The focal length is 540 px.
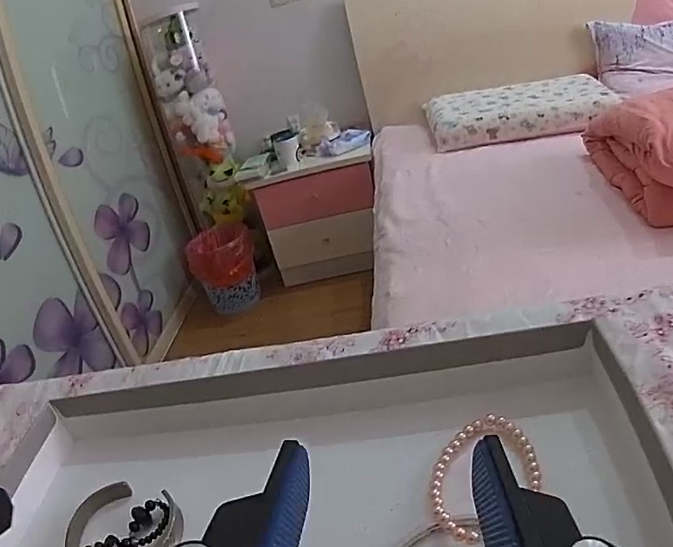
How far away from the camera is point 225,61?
6.811 ft

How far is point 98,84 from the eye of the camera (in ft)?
5.775

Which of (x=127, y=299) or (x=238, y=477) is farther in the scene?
(x=127, y=299)

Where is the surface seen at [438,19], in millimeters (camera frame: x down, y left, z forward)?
(-981, -365, 1870)

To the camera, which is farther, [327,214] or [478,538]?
[327,214]

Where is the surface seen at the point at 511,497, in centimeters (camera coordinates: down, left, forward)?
(4.1, -3.2, 8.9)

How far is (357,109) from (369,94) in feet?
0.435

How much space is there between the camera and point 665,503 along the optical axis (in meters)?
0.153

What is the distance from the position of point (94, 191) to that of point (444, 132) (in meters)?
1.164

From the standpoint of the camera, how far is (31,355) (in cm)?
126.8

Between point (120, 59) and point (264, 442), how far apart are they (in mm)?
2098

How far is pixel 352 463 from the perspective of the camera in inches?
9.53

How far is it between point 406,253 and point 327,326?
71.4 centimetres

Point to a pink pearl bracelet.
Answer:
(440, 474)

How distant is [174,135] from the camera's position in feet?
6.700

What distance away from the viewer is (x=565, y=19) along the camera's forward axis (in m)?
1.795

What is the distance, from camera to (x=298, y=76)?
2090 millimetres
